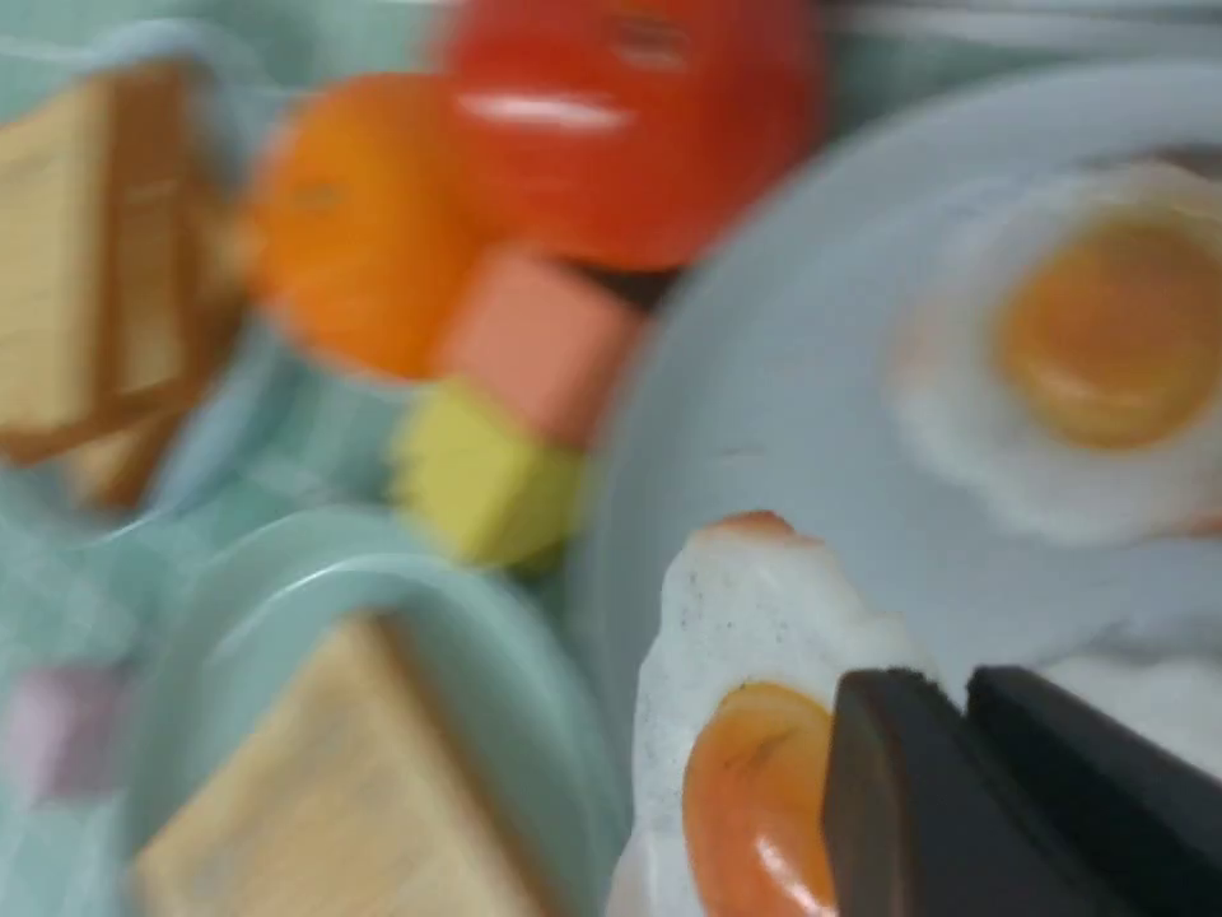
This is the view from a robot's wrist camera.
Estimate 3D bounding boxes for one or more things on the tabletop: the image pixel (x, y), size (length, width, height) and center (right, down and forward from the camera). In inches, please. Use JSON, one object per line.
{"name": "yellow block", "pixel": [469, 475], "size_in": [1.6, 1.4, 1.5], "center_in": [-1.0, 0.2, 11.4]}

